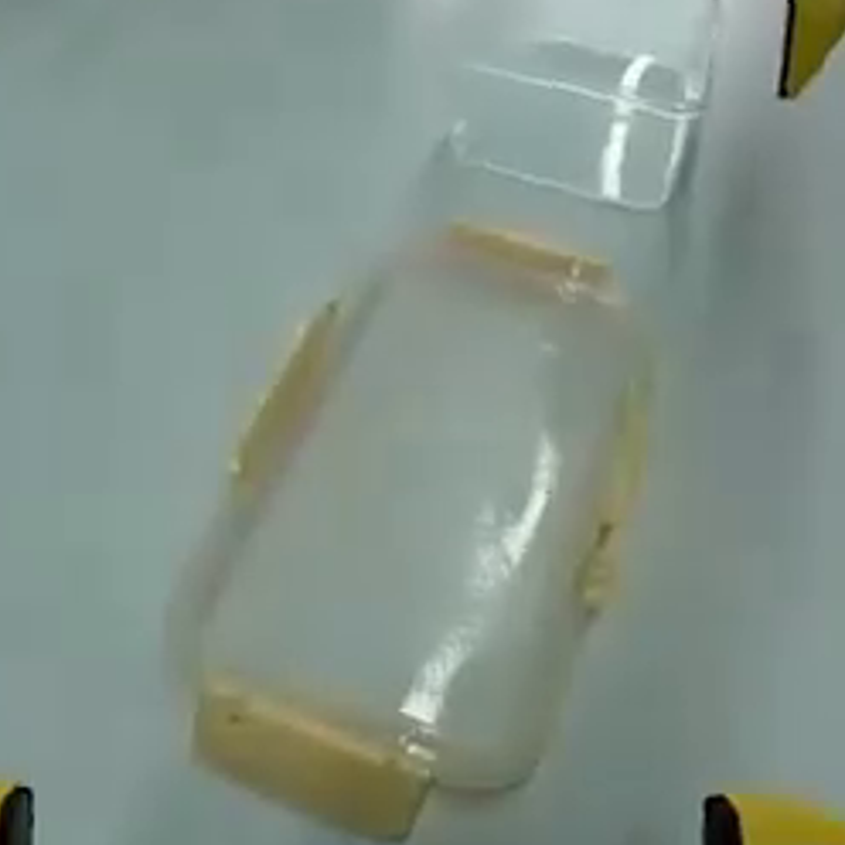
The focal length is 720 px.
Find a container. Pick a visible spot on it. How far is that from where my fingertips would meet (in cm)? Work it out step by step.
Where the fingertips would meet: pixel (363, 743), depth: about 12.4 cm
Container: pixel (393, 594), depth: about 19.8 cm
Ahead = object depth - fingertip depth = 19.8 - 12.4 = 7.4 cm
Right of the fingertips: about 0.7 cm
Down from the fingertips: about -1.5 cm
Straight-line distance = sqrt(ahead^2 + right^2 + down^2) = sqrt(7.4^2 + 0.7^2 + (-1.5)^2) = 7.6 cm
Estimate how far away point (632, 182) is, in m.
0.29
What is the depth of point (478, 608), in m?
0.20
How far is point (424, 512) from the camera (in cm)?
21.0
